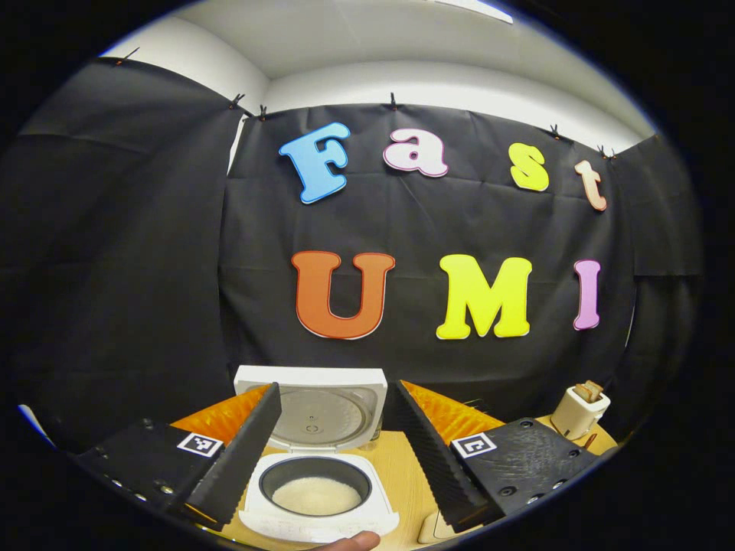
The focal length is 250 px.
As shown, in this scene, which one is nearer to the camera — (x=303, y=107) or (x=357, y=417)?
(x=357, y=417)

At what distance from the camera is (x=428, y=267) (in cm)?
67.9

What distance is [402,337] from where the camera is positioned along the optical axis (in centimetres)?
66.7

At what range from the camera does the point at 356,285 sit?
685 mm

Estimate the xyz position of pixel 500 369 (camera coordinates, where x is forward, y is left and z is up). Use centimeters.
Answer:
(64.0, -42.7, -33.1)

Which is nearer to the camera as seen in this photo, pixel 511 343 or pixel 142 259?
pixel 142 259

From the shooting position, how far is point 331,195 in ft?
2.315

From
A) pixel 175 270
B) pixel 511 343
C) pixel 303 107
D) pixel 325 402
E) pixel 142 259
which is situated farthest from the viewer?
pixel 303 107

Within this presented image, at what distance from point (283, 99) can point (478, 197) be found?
0.908 meters

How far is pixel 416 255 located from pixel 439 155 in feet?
1.282

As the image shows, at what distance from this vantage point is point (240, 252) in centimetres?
68.1

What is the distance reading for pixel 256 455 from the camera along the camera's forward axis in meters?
0.076

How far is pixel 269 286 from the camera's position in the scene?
26.87 inches

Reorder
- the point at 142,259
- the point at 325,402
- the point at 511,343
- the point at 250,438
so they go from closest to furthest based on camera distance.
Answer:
1. the point at 250,438
2. the point at 325,402
3. the point at 142,259
4. the point at 511,343

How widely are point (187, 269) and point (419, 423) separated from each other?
0.705 metres

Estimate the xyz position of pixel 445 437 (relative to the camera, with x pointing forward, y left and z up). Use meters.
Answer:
(0.076, -0.034, -0.075)

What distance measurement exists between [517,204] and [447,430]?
81.0cm

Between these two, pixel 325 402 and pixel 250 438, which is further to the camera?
pixel 325 402

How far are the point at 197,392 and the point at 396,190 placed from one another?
3.044 ft

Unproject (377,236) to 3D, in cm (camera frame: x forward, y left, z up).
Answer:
(69.3, -2.8, 12.6)

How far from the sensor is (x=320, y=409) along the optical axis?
302 mm

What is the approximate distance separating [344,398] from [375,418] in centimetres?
7.2

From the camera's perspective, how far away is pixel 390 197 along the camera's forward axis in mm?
696
